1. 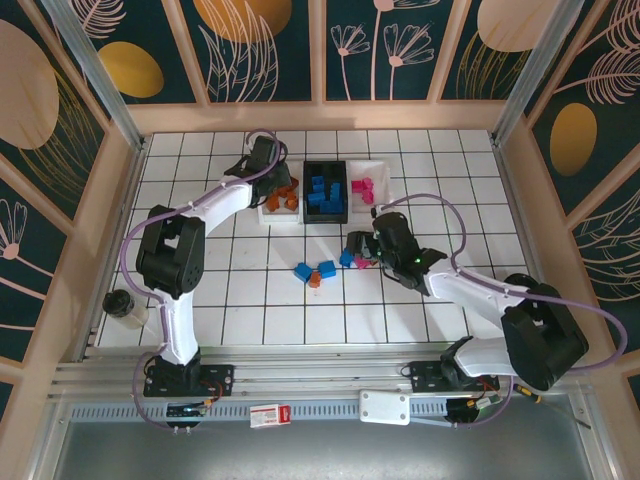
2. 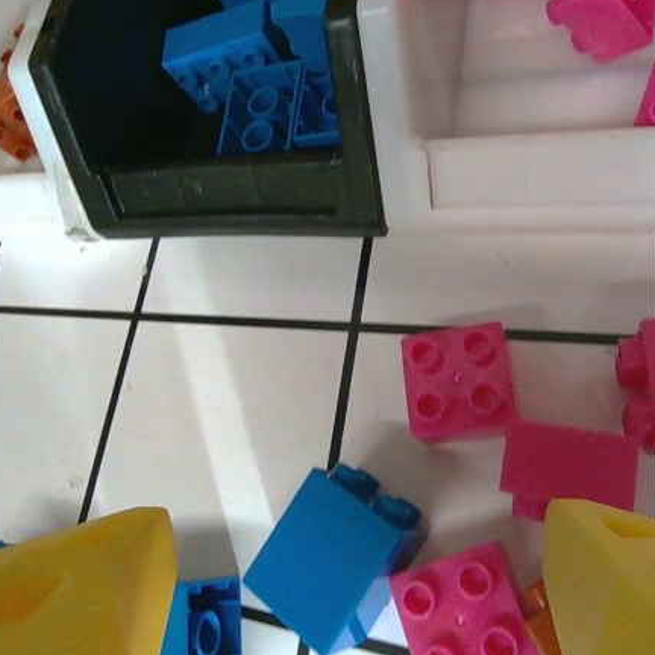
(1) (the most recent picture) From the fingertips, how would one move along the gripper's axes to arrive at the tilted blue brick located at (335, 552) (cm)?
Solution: 0.4 centimetres to the left, 5.7 centimetres down and 4.8 centimetres forward to get there.
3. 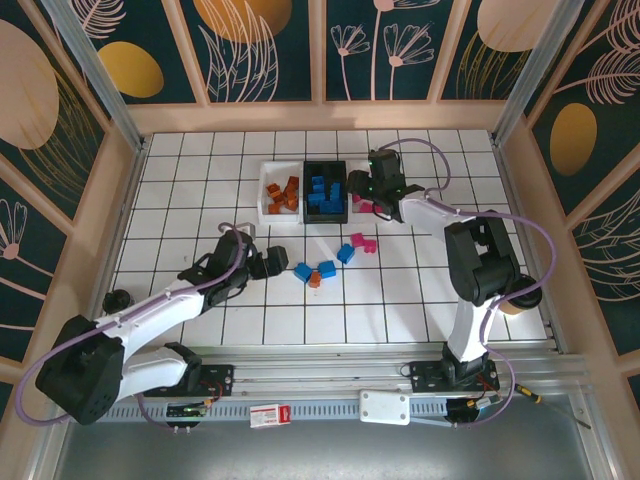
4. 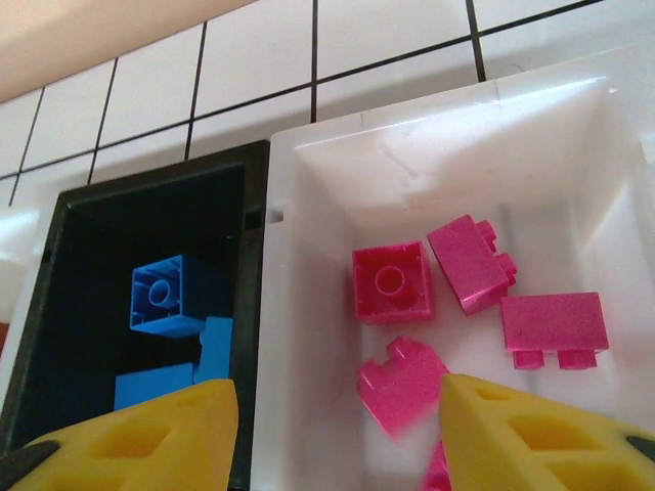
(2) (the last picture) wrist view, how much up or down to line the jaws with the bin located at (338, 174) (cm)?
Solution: Moving 2.7 centimetres up aligns it.
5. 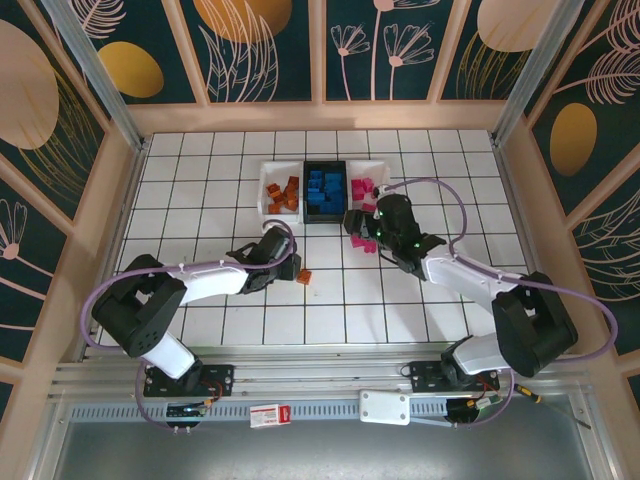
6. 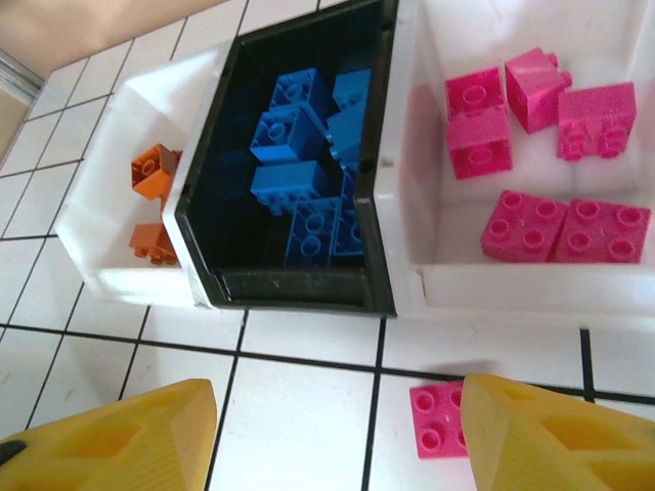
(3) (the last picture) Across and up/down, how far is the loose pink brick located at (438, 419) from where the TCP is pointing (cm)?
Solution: About 4.8 centimetres to the right and 7.9 centimetres down.
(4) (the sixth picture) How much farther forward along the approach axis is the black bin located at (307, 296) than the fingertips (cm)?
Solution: 11.9 centimetres from the fingertips.
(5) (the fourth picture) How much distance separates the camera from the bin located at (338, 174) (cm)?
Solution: Its depth is about 16.0 centimetres.
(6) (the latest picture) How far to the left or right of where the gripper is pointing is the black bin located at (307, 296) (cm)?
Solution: Maybe 1.3 centimetres to the left.
